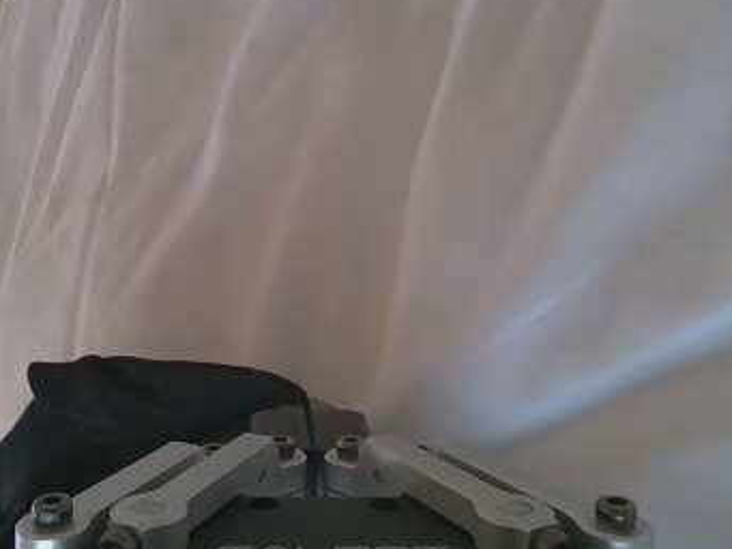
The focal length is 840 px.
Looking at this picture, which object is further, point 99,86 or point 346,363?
point 99,86

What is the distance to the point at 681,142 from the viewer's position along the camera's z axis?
0.23 meters

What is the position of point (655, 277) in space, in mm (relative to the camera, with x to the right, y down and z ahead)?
(71, 1, 217)

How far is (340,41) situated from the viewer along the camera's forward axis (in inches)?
13.45

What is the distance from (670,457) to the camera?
0.643ft

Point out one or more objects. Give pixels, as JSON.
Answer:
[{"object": "cloth", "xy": [91, 429]}]

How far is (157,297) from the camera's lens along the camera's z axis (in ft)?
1.07

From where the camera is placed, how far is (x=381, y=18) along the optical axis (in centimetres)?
33.2

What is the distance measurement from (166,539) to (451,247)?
0.15 metres

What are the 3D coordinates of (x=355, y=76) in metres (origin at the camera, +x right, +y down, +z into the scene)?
(-0.004, -0.077, 0.325)

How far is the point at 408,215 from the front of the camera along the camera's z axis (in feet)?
0.89

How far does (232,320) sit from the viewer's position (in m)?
0.30

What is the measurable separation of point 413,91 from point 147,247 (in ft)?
0.43

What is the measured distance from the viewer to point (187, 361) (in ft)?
0.94

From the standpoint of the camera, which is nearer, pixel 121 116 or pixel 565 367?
pixel 565 367

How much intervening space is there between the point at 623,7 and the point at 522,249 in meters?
0.08

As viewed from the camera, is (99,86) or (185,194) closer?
(185,194)

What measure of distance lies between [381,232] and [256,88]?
0.393ft
